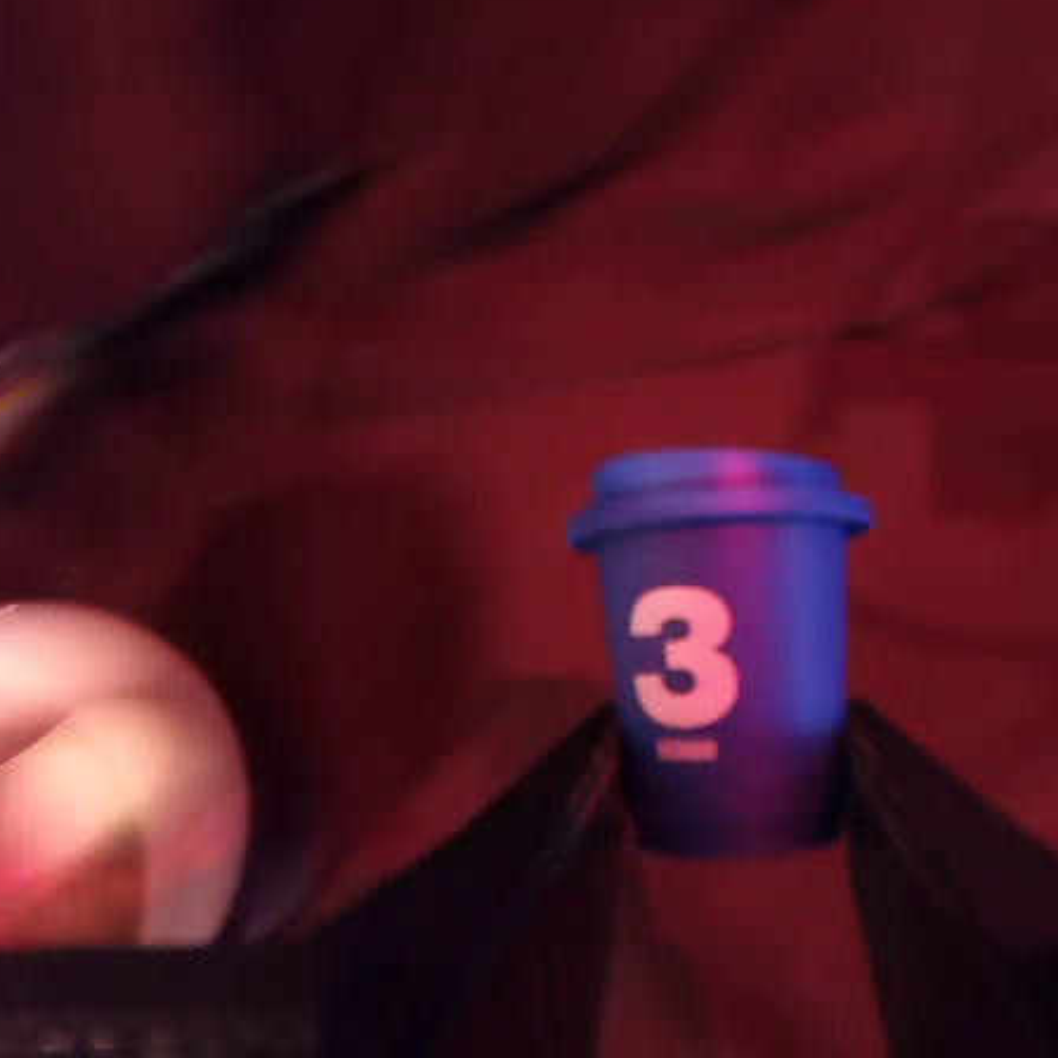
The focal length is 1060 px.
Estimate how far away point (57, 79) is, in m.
0.192
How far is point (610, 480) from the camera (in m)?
0.117
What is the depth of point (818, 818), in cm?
11.2
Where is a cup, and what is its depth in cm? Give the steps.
Pixel: (719, 544)
Edges: (720, 449), (720, 856)
Span in pixels = 856 − 449 = 407 px
Real span ≈ 4.2 cm
Depth = focal length × real span / span in pixels = 1060 × 4.2 / 407 = 10.9 cm
